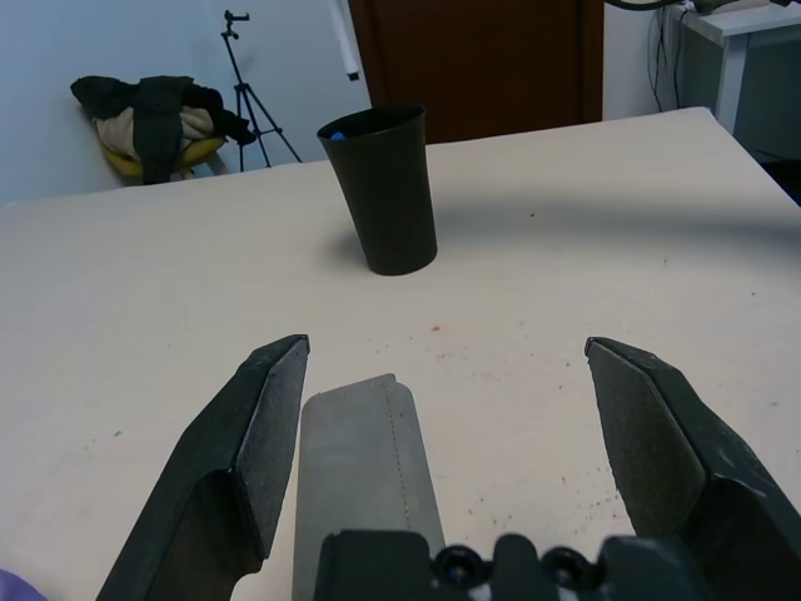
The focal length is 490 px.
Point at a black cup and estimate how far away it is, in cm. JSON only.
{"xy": [373, 147], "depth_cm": 32.4}
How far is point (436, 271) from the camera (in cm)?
38.4
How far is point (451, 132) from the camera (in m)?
2.000
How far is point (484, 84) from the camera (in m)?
1.863
